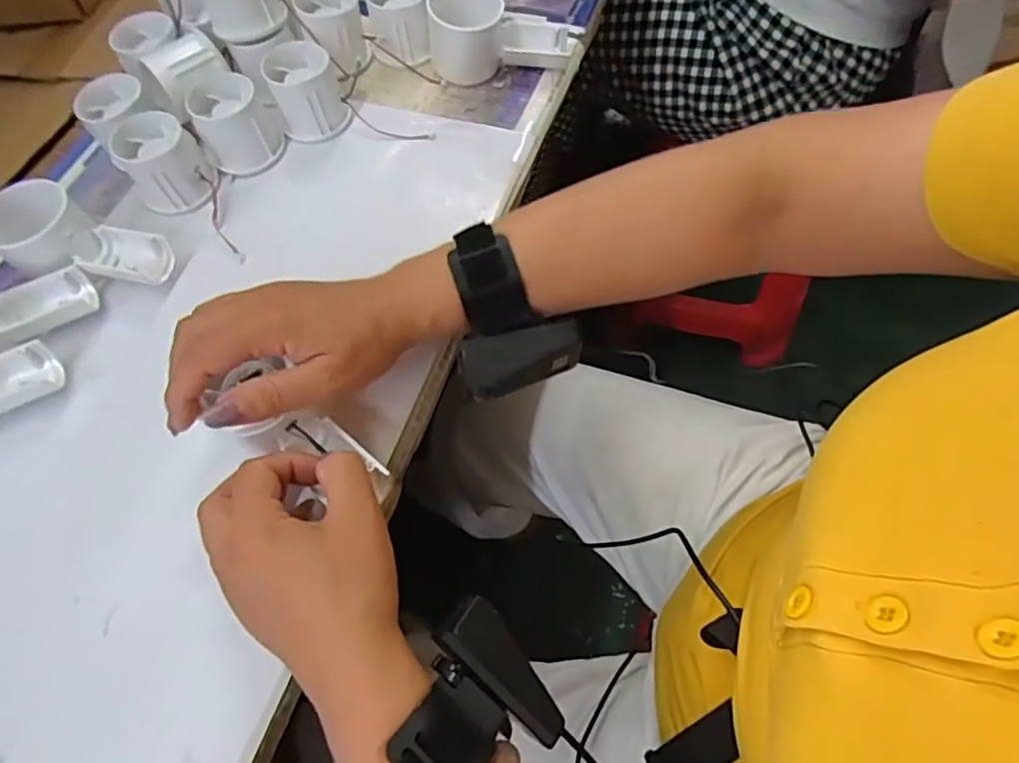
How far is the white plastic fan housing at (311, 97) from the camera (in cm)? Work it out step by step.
Edge pixels: (286, 42), (326, 140)
Actual size ~ 8.4 cm
Size in the image = sqrt((326 - 286)**2 + (140 - 42)**2) = 106 px
Focal length ~ 610 px
Depth = focal length * actual size / size in the image = 610 * 8.4 / 106 = 48.3 cm
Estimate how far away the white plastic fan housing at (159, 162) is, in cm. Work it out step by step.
Edge pixels: (128, 116), (197, 208)
Actual size ~ 8.6 cm
Size in the image = sqrt((197 - 128)**2 + (208 - 116)**2) = 115 px
Depth = focal length * actual size / size in the image = 610 * 8.6 / 115 = 45.6 cm
